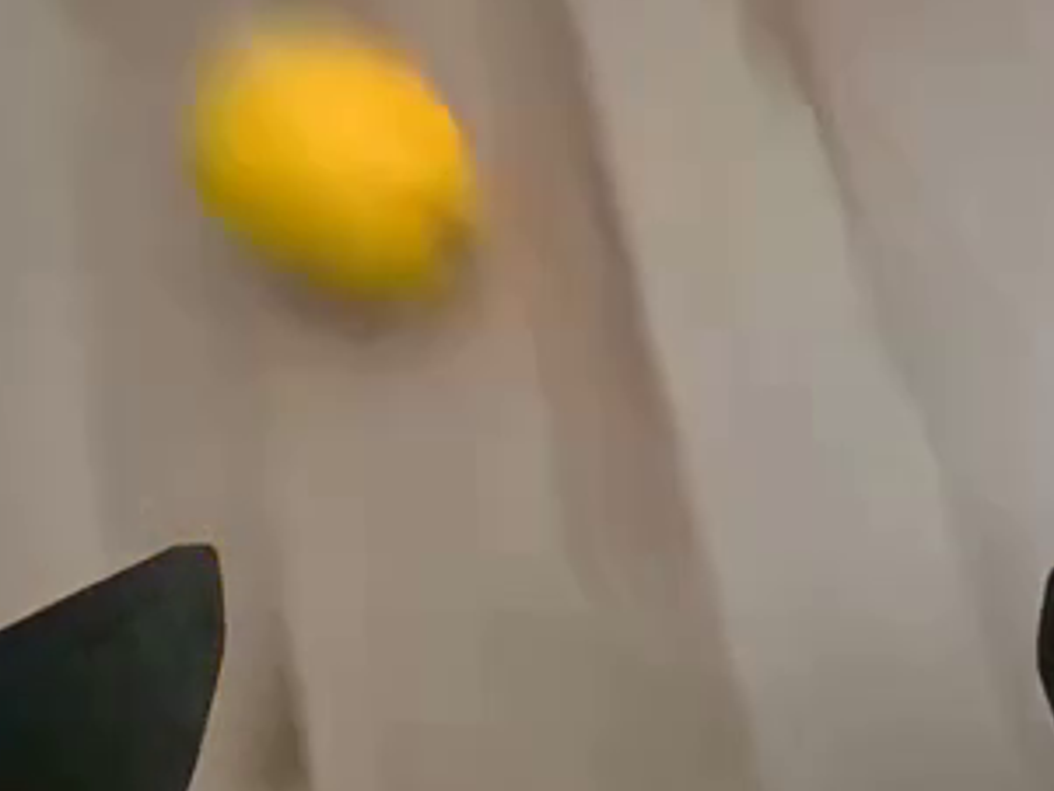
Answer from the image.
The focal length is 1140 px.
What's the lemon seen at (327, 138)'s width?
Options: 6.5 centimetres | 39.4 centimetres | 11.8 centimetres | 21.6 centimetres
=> 6.5 centimetres
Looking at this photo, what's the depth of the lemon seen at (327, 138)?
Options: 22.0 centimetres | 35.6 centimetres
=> 22.0 centimetres
